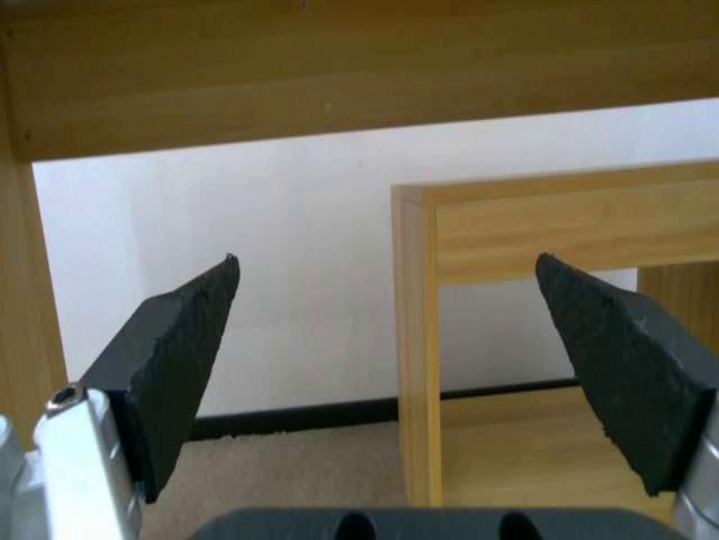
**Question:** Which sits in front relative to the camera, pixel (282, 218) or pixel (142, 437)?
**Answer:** pixel (142, 437)

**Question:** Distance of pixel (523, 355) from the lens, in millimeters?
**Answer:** 911

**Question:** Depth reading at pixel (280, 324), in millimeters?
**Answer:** 943

